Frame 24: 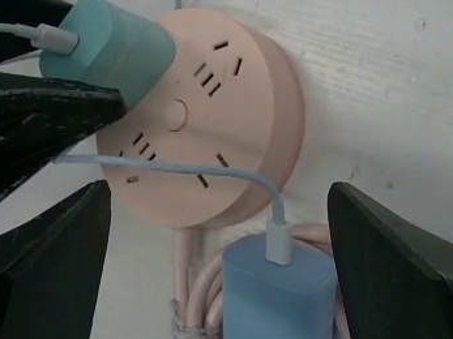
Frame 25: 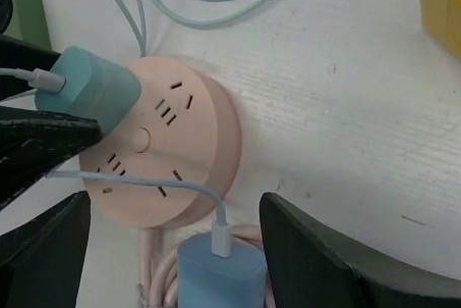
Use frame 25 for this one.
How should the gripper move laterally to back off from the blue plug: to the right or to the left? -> right
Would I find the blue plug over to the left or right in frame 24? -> left
